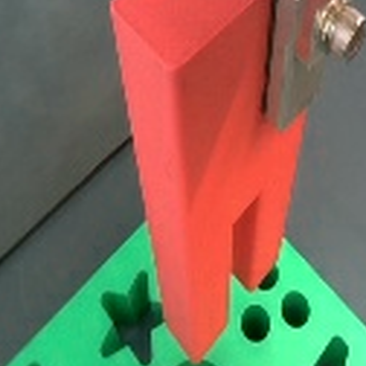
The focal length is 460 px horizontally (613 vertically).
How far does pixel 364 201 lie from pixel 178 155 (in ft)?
1.146

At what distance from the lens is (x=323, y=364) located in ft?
1.168

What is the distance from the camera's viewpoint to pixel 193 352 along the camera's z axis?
0.733 feet

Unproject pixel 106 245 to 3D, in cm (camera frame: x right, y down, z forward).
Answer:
(-7.0, 4.3, 42.9)

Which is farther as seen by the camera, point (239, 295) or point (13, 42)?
point (13, 42)

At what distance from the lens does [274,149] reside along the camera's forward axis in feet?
0.549

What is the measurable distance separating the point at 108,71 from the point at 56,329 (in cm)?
18.3

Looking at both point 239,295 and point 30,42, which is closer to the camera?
point 239,295

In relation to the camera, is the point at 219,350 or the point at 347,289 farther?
the point at 347,289

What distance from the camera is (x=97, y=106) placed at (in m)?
0.439

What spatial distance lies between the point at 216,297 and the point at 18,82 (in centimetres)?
26.4

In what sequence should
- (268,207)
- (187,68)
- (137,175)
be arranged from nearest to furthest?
1. (187,68)
2. (268,207)
3. (137,175)

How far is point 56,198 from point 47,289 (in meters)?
0.065

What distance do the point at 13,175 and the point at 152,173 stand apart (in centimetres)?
30.2

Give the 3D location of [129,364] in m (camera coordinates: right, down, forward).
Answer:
(-0.037, 0.096, 0.331)

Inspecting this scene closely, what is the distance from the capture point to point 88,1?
40.1 cm

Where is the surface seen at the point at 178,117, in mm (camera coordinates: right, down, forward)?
(-1, -13, 116)

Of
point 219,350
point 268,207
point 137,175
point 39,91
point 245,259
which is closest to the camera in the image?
point 268,207

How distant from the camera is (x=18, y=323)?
0.404 m

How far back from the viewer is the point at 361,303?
1.263 feet

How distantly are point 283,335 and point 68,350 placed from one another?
15.6cm

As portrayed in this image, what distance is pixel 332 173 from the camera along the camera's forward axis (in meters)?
0.443

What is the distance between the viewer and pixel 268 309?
339mm
